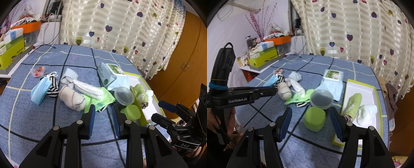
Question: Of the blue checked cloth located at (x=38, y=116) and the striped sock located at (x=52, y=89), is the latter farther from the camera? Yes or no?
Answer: Yes

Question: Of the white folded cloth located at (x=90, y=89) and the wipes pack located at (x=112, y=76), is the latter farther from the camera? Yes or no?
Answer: Yes

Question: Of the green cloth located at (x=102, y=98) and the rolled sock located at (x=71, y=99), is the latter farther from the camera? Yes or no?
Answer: No

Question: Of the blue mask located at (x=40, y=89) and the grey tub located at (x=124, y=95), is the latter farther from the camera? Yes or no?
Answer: Yes

